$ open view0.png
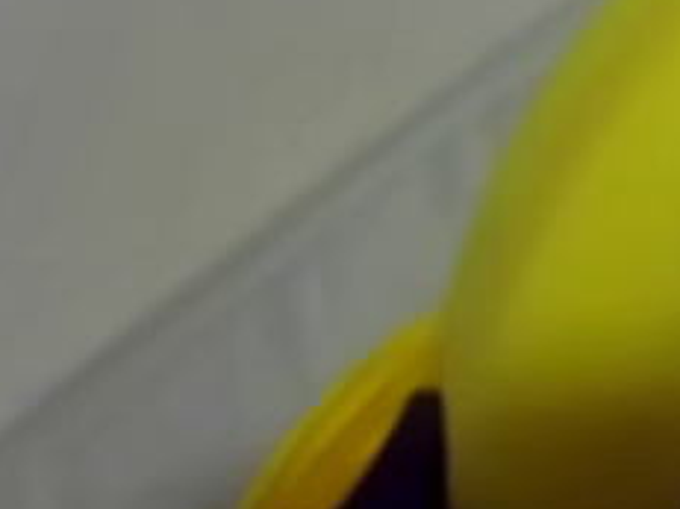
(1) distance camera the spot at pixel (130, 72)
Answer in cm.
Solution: Roughly 40.8cm.
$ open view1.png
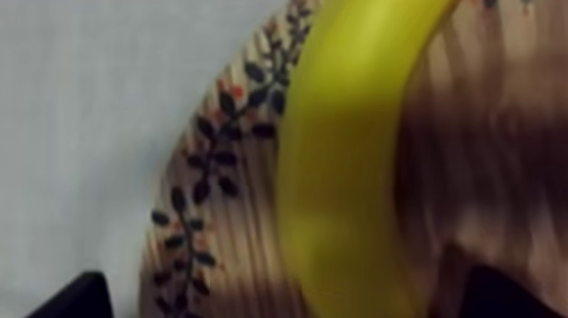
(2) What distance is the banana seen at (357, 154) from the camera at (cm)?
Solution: Roughly 16.2cm.
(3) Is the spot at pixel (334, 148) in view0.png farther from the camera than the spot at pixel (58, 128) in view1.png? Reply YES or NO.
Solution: YES.
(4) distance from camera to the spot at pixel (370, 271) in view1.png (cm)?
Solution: Roughly 17.0cm.
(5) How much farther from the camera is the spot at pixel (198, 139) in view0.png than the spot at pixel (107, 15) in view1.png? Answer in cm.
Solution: 21.9cm.
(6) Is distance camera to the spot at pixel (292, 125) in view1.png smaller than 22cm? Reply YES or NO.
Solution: YES.
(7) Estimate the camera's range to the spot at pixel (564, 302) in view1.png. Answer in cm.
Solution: Roughly 17.9cm.
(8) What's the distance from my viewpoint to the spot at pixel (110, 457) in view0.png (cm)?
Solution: Roughly 49.9cm.
